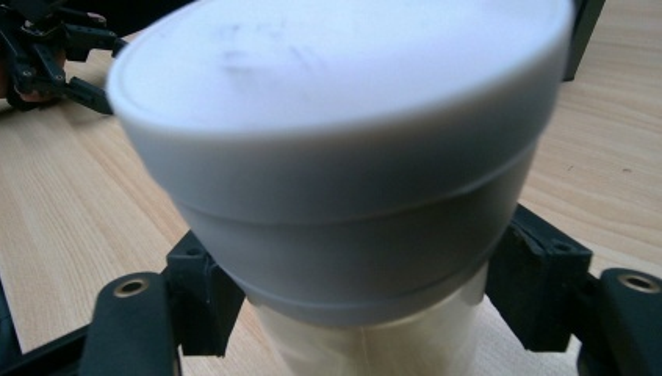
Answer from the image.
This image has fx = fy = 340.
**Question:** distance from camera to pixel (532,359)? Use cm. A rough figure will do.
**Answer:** 11 centimeters

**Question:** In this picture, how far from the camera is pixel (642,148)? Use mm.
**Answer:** 191 millimeters

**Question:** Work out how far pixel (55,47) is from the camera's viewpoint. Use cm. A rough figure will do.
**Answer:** 35 centimeters

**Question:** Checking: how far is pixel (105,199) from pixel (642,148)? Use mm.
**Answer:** 340 millimeters

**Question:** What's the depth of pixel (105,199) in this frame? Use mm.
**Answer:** 238 millimeters

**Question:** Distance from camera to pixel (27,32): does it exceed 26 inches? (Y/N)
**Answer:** N

